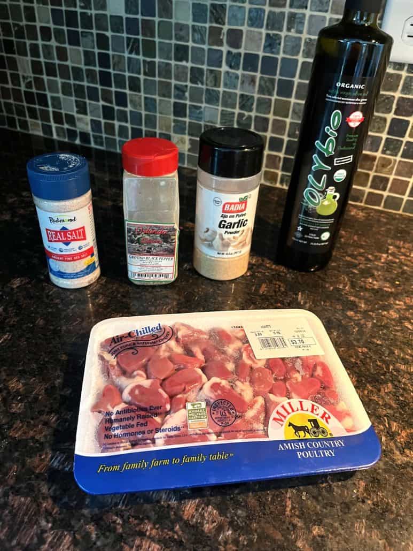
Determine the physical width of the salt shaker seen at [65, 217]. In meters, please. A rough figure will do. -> About 0.05 m.
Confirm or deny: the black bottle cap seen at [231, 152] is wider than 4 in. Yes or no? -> No.
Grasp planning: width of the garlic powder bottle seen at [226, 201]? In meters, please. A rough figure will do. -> About 0.06 m.
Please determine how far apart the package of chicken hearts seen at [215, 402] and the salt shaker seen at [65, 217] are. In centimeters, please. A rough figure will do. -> About 24 cm.
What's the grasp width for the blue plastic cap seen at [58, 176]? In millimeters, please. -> About 60 mm.
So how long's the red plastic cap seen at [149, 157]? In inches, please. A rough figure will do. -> About 2 in.
